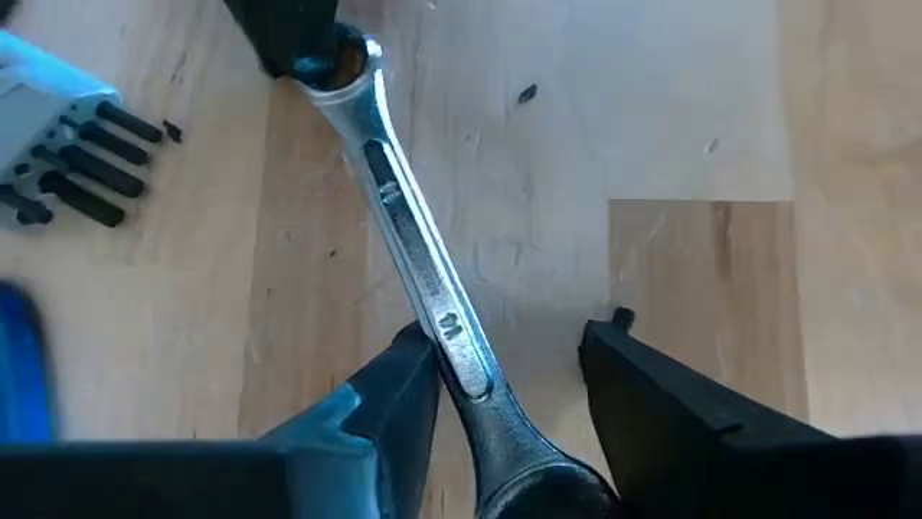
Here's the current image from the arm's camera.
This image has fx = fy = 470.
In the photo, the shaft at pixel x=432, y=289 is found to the left of the gripper.
